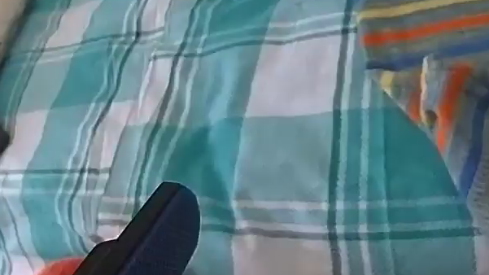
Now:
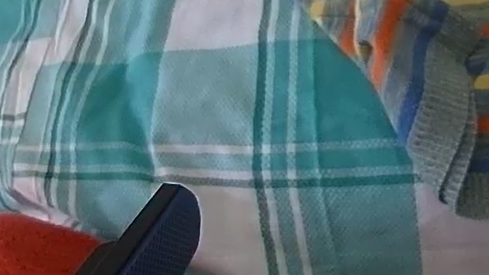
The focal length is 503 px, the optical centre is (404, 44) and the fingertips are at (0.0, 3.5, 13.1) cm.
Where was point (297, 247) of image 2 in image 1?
out of view
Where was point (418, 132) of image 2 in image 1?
[477, 190]
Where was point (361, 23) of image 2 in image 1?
[426, 94]
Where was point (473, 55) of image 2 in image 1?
out of view
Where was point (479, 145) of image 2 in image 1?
out of view
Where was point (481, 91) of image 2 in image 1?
out of view
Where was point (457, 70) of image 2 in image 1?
out of view
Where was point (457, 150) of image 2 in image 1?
out of view
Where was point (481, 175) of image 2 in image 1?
out of view
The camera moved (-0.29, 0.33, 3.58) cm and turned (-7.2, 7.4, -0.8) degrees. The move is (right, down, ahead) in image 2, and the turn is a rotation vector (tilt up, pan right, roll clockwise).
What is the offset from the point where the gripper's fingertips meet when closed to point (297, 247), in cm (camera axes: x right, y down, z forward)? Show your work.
Match in image 1: out of view, so can't triangulate
Depth by eye ≈ 28.5 cm
Right of the camera ≈ -6.5 cm
Down from the camera ≈ 12.4 cm
Offset = (right, down, depth) − fingertips = (-6.5, 12.4, 28.5) − (0.0, 3.5, 13.1) = (-6.5, 8.9, 15.4) cm
If I closed now, would that point be between the fingertips? no
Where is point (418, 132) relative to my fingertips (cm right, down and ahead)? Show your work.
Match in image 1: (477, 190)
Lens distortion: small
Without the rotation = (477, 190) rotated by (7.2, -7.4, 0.8) degrees = (409, 123)
Disparity in x = 409 − 418 = -9 px, too small to triangulate
Depth by eye ≈ 26.7 cm
Right of the camera = (x − centre x) × depth ÷ focal length = (418 − 404) × 26.7 ÷ 503 = 0.7 cm
Down from the camera = (y − centre y) × depth ÷ focal length = (132 − 44) × 26.7 ÷ 503 = 4.7 cm
Offset = (right, down, depth) − fingertips = (0.7, 4.7, 26.7) − (0.0, 3.5, 13.1) = (0.7, 1.2, 13.6) cm
If I closed now, would that point be between the fingertips? no
